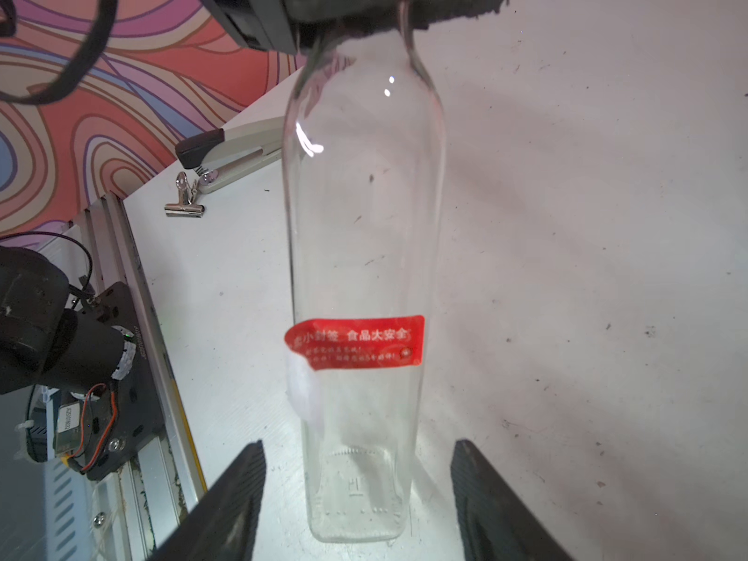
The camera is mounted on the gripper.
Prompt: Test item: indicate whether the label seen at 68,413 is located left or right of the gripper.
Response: Left.

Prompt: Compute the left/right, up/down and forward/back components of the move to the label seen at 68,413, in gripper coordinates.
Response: Left by 28.2 cm, then down by 15.4 cm, then forward by 15.2 cm.

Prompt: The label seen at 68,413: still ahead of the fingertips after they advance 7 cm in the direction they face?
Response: Yes.

